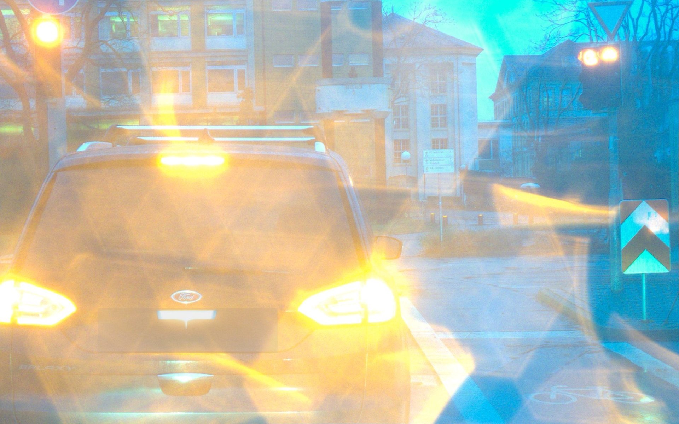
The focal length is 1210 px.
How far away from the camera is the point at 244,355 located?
4.71 m

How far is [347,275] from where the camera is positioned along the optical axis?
15.6 feet

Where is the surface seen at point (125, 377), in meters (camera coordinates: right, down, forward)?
(-0.82, 0.65, 4.69)

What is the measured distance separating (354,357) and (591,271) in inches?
324

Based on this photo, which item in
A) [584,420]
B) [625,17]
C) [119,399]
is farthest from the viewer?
[625,17]

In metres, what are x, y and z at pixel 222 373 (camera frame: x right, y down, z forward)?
(-0.44, 0.64, 4.68)

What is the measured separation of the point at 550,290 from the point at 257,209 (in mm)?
8222

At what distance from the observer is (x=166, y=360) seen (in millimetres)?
4686

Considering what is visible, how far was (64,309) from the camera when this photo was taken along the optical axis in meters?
4.74

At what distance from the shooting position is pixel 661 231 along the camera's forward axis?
1238 cm

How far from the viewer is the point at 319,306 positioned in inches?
188

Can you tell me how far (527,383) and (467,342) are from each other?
2.45ft

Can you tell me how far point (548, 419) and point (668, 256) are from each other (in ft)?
6.78

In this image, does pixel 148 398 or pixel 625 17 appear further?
pixel 625 17

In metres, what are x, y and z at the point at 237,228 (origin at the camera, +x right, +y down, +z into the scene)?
(-0.39, 0.08, 4.75)

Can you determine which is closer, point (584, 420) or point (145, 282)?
point (145, 282)

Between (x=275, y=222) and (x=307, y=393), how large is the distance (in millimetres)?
672

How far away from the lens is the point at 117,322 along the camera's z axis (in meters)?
4.71

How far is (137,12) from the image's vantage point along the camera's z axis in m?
12.7

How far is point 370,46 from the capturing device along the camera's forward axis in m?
78.3

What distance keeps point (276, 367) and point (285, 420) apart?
0.21m

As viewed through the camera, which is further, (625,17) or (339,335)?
(625,17)

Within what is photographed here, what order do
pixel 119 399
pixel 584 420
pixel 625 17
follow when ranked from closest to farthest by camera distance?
1. pixel 119 399
2. pixel 584 420
3. pixel 625 17
